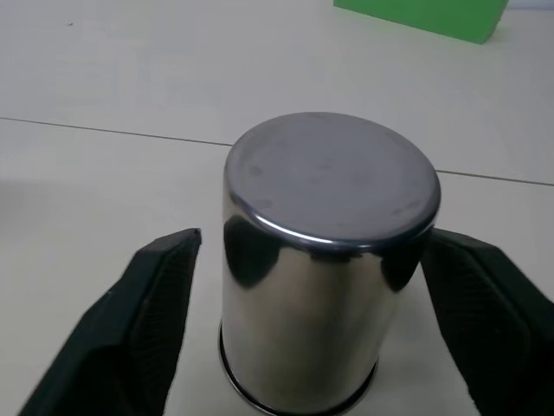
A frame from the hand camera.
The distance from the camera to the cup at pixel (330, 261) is 65 millimetres.
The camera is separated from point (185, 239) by 82 millimetres.
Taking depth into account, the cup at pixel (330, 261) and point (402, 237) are 16 millimetres apart.
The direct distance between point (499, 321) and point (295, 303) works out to 39 millimetres.
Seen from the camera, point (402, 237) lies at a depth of 69 millimetres.
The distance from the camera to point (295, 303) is 73 millimetres.
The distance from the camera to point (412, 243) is 72 millimetres.
